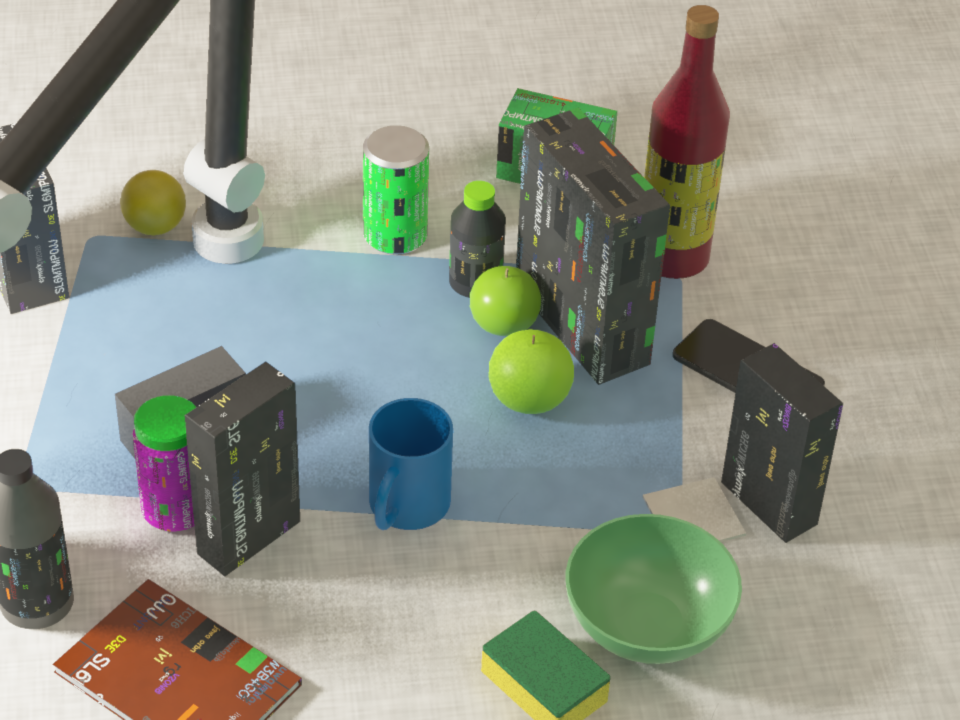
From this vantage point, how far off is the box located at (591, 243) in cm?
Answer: 206 centimetres.
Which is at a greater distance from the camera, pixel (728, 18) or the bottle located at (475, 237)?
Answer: Pixel (728, 18).
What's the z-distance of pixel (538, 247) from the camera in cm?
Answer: 217 centimetres.
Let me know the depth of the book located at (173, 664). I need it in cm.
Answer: 189 centimetres.
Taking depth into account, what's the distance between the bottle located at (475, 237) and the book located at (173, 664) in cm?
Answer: 54 centimetres.
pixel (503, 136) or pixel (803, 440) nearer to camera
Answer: Pixel (803, 440).
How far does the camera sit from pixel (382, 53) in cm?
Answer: 252 centimetres.
